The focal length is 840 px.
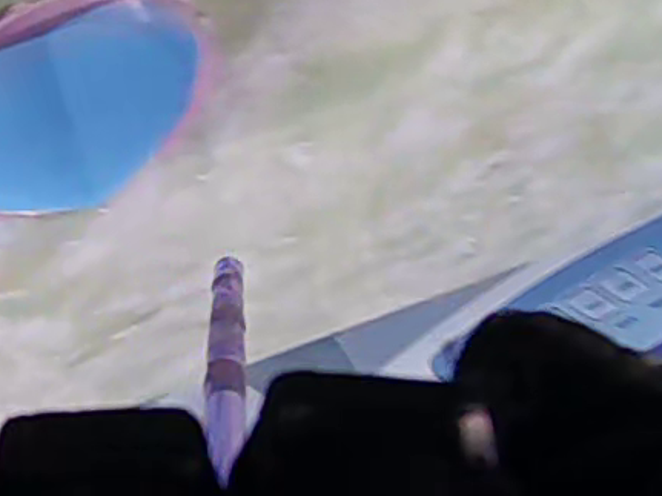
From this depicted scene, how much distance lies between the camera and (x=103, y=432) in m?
0.066

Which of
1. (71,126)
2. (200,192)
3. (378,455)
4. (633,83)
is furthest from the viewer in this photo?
(633,83)

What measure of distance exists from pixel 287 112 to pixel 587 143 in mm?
225

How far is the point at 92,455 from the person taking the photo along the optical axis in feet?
0.209

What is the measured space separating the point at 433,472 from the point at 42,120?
18.4 centimetres

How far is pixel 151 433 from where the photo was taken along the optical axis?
0.068 m

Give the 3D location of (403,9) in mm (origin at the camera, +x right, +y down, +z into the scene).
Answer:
(19, -72, 279)

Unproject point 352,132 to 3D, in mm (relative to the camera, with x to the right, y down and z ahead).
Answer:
(5, -42, 328)

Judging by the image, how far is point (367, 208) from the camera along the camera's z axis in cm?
39.5

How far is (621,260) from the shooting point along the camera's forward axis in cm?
69.2

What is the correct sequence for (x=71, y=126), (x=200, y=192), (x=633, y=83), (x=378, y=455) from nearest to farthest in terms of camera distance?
(x=378, y=455), (x=71, y=126), (x=200, y=192), (x=633, y=83)

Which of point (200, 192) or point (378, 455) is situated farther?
point (200, 192)

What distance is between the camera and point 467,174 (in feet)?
1.379

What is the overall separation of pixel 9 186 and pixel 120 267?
8.9cm

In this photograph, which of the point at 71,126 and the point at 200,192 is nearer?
the point at 71,126

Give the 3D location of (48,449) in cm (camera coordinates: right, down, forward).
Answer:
(-2.2, 1.6, 6.4)

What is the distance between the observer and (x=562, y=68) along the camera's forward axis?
0.379m

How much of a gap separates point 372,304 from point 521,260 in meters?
0.127

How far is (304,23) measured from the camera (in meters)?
0.256

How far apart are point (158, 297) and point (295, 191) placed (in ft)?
0.242

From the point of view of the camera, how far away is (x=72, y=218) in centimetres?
27.1

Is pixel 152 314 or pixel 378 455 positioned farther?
pixel 152 314

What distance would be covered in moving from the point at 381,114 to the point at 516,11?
53 millimetres
